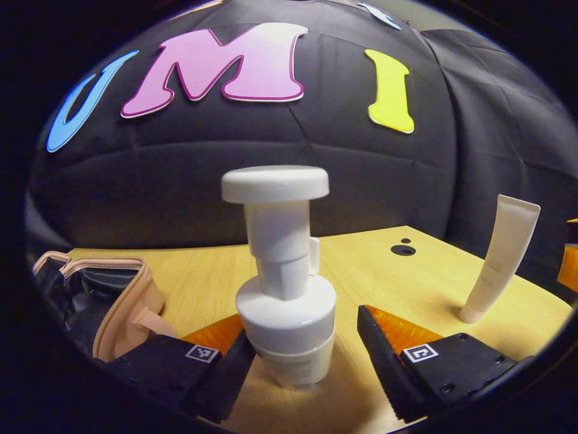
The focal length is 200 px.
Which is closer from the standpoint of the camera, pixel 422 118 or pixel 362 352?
pixel 362 352

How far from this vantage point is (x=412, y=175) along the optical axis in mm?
413

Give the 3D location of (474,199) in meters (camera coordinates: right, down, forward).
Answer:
(0.579, -0.069, 0.392)

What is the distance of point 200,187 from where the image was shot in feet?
1.033

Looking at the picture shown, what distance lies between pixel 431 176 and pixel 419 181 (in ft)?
0.209

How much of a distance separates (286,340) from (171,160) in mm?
341

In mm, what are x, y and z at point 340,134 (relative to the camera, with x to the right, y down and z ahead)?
(96, -183, 334)

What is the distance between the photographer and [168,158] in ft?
0.907

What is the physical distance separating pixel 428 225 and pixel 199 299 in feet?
2.108

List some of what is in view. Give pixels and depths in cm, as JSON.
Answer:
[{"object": "pale wood-grain desk", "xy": [427, 283], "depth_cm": 21.2}, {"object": "upright white pump bottle", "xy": [283, 283], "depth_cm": 7.4}]

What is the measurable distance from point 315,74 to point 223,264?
0.444 m

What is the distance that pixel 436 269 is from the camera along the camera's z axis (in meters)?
0.241

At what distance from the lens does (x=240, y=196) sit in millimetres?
61

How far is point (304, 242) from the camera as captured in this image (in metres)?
0.073

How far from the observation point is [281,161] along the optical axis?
328 mm

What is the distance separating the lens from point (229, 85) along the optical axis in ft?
0.821

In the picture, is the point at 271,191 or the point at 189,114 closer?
the point at 271,191

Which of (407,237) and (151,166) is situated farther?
(407,237)
